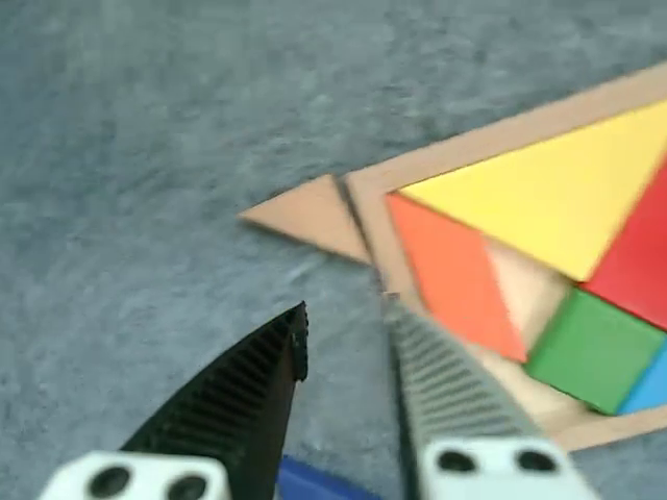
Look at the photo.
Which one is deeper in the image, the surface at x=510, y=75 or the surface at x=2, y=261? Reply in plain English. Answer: It would be the surface at x=2, y=261.
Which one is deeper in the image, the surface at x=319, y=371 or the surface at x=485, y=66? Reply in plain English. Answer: It would be the surface at x=319, y=371.
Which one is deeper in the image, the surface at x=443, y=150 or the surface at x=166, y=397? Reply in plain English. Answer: It would be the surface at x=166, y=397.
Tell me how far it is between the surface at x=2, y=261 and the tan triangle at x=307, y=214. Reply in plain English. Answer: Estimated: 12.0 cm.
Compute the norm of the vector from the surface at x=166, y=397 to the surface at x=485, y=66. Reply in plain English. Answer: Roughly 16.9 cm.
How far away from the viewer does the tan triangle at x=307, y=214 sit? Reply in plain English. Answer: It's 16.0 cm away.
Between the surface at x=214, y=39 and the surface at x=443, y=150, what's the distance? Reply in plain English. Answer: It's about 8.5 cm.
